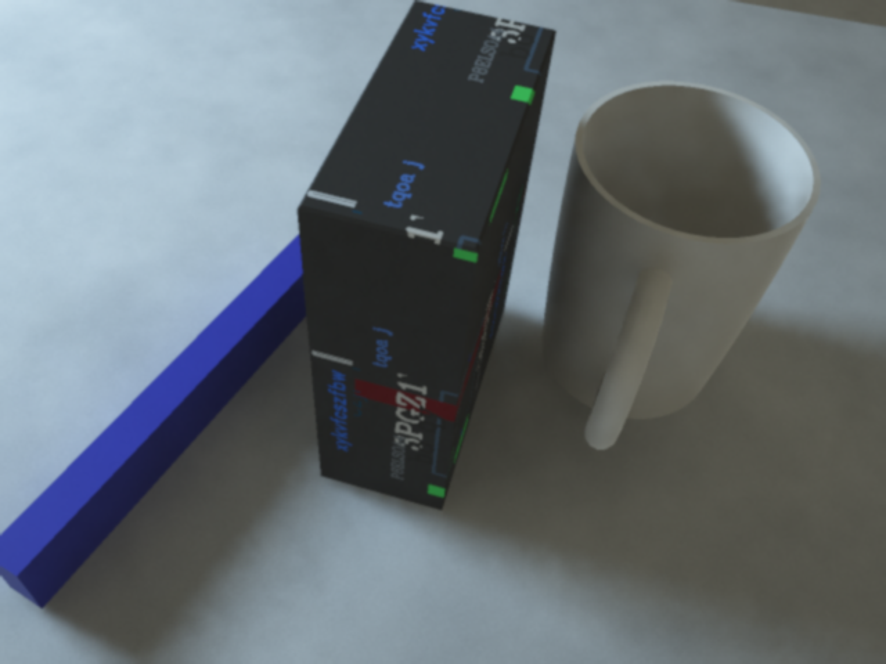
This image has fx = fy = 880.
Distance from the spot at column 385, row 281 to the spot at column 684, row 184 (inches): 5.9in
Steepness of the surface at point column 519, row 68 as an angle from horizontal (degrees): 0°
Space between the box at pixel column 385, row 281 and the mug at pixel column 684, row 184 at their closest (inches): 0.5in
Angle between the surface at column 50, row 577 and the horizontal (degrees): 90°
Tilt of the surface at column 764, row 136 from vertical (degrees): 0°
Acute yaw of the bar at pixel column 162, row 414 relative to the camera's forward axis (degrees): 25°
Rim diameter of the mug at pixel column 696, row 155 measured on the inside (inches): 2.7in
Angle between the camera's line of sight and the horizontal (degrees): 51°
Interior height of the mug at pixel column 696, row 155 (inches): 3.5in
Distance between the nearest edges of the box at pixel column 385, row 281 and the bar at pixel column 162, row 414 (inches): 1.0in
